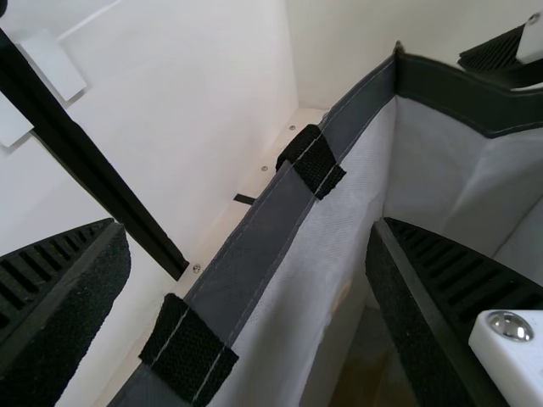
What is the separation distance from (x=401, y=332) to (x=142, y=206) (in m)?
0.443

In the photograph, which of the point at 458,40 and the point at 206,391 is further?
the point at 458,40

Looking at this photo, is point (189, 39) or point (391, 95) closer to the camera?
point (391, 95)

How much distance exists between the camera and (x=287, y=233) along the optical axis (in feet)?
0.563

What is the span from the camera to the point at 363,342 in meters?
0.463

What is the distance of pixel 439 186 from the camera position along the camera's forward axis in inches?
9.19

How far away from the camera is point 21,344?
0.066 m

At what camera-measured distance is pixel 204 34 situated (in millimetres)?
489

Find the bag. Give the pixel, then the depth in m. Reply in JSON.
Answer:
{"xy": [264, 225], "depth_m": 0.159}

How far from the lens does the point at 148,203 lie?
0.479 meters

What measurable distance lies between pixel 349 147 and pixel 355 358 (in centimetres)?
36.2

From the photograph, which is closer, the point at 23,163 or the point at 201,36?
the point at 23,163

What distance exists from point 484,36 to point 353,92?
489mm

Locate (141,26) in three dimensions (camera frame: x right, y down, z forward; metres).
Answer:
(-0.157, -0.207, 0.396)

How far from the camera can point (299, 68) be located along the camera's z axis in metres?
0.746

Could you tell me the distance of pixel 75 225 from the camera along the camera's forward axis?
1.276 ft

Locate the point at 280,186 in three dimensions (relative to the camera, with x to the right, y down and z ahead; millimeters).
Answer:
(4, -6, 167)

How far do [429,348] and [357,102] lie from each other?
0.156 meters
